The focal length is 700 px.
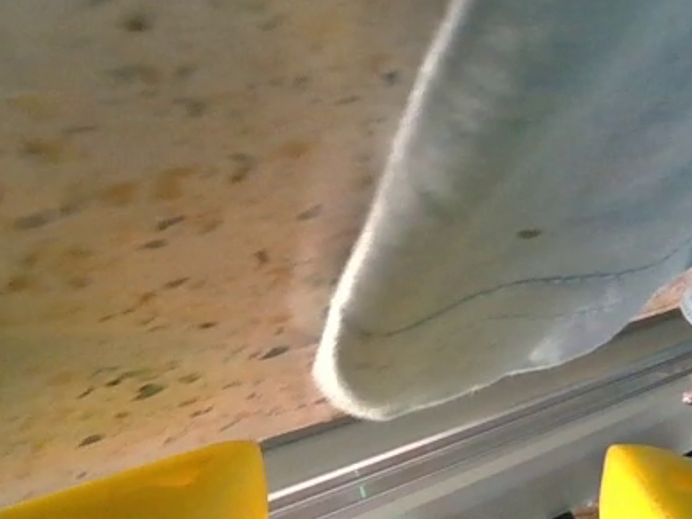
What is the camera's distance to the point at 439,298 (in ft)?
0.305

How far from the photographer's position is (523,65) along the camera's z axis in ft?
0.201

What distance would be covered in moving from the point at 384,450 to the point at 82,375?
0.340ft

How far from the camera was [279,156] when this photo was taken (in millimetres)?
63

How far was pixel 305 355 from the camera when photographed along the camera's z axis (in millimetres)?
103

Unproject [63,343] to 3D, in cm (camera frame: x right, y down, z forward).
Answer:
(-2.9, 0.8, 7.5)

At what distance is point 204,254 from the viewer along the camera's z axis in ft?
0.233

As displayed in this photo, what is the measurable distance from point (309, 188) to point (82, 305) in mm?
25

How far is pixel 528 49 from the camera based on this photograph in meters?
0.060

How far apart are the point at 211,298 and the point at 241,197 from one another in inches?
0.69

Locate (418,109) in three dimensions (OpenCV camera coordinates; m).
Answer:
(0.007, -0.014, 0.064)

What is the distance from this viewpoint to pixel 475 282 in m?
0.093

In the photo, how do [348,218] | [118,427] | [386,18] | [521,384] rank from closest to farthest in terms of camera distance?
[386,18] < [348,218] < [118,427] < [521,384]

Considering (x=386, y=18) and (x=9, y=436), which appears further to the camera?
(x=9, y=436)

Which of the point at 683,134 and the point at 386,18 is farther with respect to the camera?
the point at 683,134

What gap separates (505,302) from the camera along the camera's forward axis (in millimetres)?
102

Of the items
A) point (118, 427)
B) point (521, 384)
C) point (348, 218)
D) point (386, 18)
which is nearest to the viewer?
point (386, 18)

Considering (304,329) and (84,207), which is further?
(304,329)

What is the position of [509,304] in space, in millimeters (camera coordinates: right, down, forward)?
(24, 7, 102)

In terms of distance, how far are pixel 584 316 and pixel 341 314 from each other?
50 millimetres

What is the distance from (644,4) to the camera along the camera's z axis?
0.059 meters

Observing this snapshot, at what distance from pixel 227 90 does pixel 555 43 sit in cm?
2.9
